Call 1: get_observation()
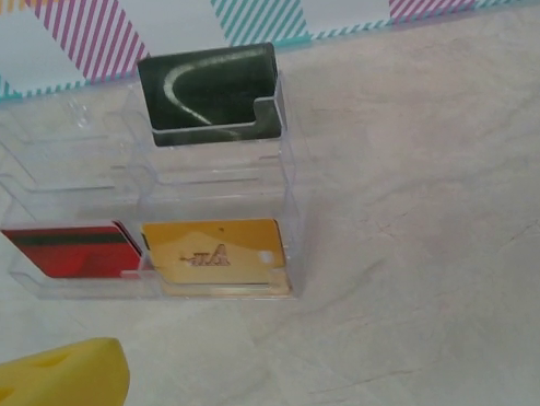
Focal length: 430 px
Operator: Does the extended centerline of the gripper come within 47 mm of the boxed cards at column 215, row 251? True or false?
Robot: False
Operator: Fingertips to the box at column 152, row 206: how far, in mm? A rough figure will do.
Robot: 287
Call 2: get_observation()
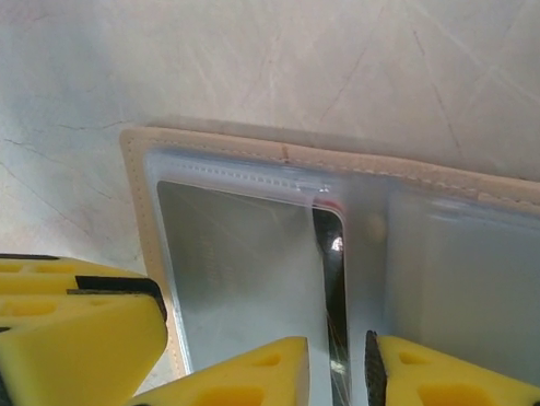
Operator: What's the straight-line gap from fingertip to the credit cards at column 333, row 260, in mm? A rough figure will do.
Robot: 21
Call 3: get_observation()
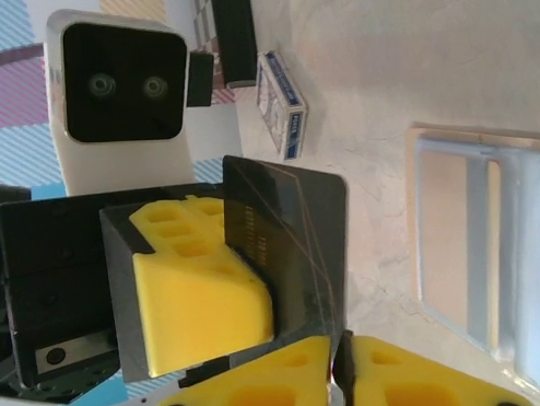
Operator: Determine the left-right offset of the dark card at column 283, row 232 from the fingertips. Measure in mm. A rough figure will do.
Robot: left by 13
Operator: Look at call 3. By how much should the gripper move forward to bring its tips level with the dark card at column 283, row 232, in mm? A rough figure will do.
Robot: 19
